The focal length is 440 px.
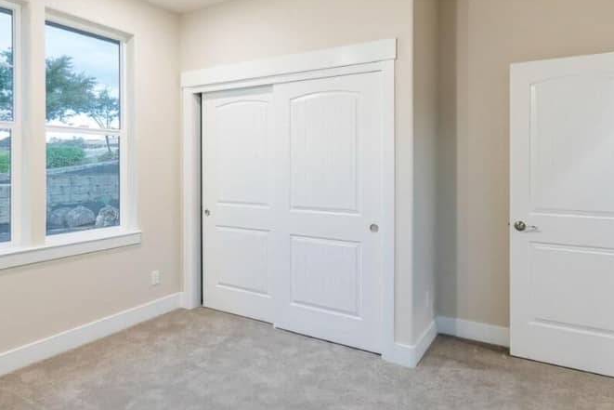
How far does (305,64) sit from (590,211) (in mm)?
2171

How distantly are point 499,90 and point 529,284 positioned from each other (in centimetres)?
142

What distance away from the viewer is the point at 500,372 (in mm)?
2989

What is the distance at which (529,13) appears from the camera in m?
3.22

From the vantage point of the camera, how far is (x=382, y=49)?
9.79 feet

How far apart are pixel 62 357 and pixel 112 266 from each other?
0.74m

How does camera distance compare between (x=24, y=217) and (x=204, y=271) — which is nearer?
(x=24, y=217)

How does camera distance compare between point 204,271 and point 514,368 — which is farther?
point 204,271

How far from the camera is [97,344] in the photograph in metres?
3.27

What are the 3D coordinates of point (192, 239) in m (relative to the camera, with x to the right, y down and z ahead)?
(-1.07, 0.32, 4.05)

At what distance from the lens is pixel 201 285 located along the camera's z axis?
4.18 meters

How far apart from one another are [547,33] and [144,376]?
3.60 metres

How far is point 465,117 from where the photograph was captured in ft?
11.4

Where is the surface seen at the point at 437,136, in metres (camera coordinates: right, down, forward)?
(1.02, -0.55, 3.53)

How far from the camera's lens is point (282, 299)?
3.61 meters

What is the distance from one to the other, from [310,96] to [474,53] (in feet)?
4.25

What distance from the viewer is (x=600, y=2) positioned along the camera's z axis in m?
3.02

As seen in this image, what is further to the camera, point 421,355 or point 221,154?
point 221,154

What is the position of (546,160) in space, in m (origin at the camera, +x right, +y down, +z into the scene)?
(1.60, -0.31, 3.07)

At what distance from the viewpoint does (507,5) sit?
3.28 meters

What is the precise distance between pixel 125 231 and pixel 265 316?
1.37 m
